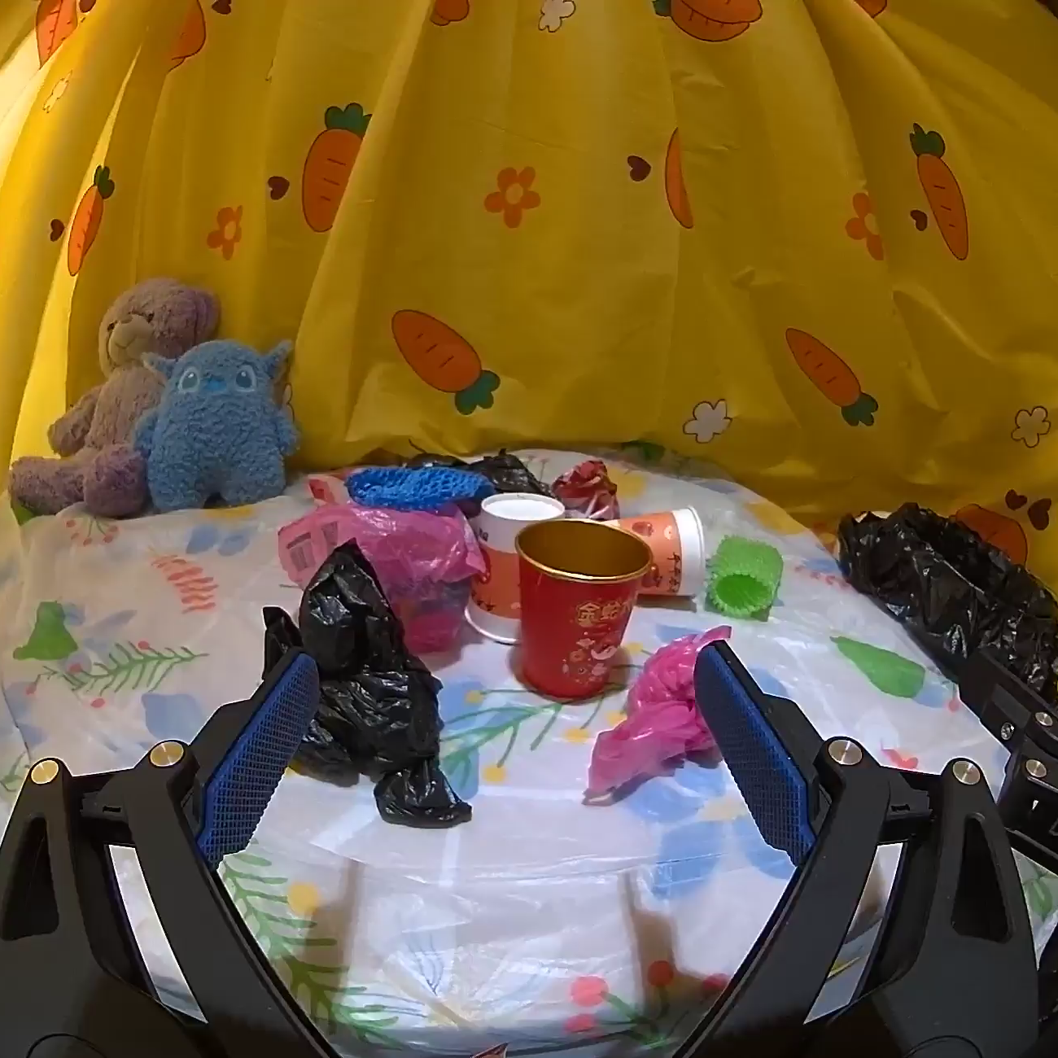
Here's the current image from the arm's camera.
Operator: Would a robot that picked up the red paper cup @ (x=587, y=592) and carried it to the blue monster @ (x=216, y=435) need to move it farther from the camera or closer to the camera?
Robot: Farther
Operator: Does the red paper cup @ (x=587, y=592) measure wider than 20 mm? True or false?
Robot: True
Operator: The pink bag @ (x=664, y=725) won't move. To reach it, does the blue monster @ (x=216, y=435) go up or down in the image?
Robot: Down
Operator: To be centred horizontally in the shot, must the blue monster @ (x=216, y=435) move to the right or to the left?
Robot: Right
